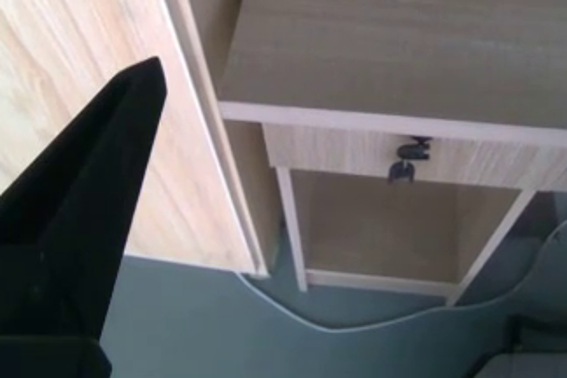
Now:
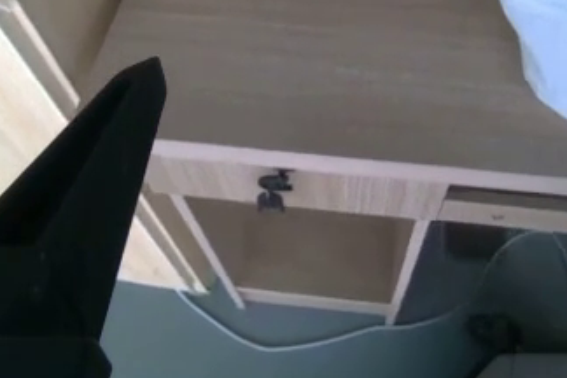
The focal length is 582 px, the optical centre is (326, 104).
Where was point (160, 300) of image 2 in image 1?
[219, 283]
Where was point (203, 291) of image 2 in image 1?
[265, 274]
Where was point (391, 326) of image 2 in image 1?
[452, 307]
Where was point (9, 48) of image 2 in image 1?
[165, 19]
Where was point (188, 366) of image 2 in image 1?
[254, 348]
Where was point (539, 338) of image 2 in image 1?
out of view
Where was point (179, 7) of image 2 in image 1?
out of view
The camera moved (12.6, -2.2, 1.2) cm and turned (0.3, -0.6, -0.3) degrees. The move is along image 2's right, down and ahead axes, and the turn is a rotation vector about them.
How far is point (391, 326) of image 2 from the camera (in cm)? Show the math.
Match in image 1: (452, 307)
Lens distortion: small
With the camera's turn undone = (452, 307) rotated by (-0.3, 0.6, 0.3) degrees = (458, 312)
Parallax in x = 458 - 391 = 67 px
Pixels from centre = 458 - 326 = 132 px
Depth = (focal length · move right - pixels from centre · move ahead) / parallax = (582 · 12.6 - 132 · 1.2) / 67 = (7333.2 - 158.4) / 67 = 7174.8 / 67 = 107.1 cm
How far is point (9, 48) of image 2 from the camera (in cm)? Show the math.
Match in image 1: (165, 19)
Lens distortion: small
With the camera's turn undone = (165, 19) rotated by (-0.3, 0.6, 0.3) degrees = (172, 22)
Parallax in x = 172 - 9 = 163 px
Pixels from centre = 172 - 326 = -154 px
Depth = (focal length · move right - pixels from centre · move ahead) / parallax = (582 · 12.6 - (-154) · 1.2) / 163 = (7333.2 - (-184.8)) / 163 = 7518 / 163 = 46.1 cm
